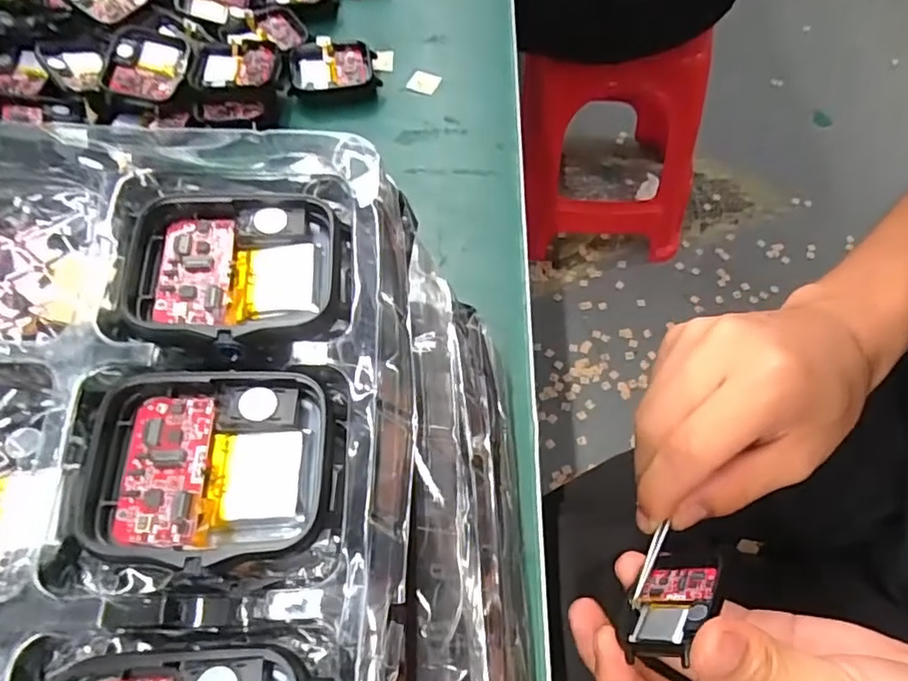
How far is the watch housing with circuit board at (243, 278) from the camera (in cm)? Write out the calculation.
Opposite edges: (115, 278), (349, 278)
Real span ≈ 5.1 cm
Apparent span = 349 - 115 = 234 px
Focal length ≈ 590 px
Distance = focal length × real span / apparent span = 590 × 5.1 / 234 = 12.9 cm
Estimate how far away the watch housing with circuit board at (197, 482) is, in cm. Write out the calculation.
Opposite edges: (76, 479), (324, 479)
Real span ≈ 4.8 cm
Apparent span = 324 - 76 = 248 px
Distance = focal length × real span / apparent span = 590 × 4.8 / 248 = 11.4 cm
